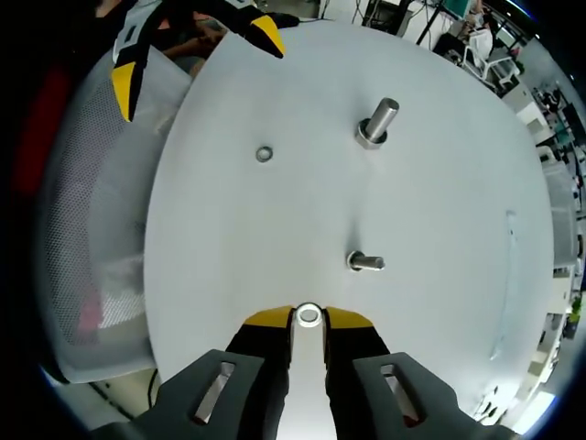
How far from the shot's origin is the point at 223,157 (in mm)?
194

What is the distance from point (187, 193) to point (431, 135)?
1.079ft

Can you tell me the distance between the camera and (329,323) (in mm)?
87

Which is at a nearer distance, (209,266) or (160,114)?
(209,266)

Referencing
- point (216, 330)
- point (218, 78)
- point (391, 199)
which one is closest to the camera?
point (216, 330)

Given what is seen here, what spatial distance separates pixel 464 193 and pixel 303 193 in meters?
0.232

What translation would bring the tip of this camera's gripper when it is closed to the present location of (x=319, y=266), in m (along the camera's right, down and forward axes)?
(0.014, -0.022, 0.054)

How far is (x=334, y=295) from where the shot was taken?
176mm

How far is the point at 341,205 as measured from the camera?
189mm

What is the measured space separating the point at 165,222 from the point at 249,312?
135 millimetres

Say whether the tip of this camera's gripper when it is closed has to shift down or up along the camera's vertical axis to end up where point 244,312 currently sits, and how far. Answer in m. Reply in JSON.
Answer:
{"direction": "down", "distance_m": 0.024}

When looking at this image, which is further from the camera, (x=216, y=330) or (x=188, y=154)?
(x=188, y=154)

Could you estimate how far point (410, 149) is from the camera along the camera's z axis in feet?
0.671

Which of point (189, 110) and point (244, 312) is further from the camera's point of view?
point (189, 110)

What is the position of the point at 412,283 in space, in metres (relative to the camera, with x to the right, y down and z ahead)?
(0.123, 0.066, 0.181)

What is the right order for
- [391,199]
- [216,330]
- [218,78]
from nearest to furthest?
[216,330] → [391,199] → [218,78]

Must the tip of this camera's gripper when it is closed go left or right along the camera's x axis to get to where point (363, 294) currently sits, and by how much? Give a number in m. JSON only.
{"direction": "right", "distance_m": 0.060}

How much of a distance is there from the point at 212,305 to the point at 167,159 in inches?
7.19

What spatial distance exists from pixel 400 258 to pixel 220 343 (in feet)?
0.690

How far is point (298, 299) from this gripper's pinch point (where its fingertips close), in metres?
0.050

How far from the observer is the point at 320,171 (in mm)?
194

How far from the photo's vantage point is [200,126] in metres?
0.201

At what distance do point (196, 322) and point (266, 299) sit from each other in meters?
0.085

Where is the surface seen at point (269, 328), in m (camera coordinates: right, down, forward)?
(-0.014, 0.048, 0.079)

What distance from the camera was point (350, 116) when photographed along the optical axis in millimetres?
207

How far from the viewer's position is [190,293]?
0.171 metres

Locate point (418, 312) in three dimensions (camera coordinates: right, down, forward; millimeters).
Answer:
(136, 101, 176)
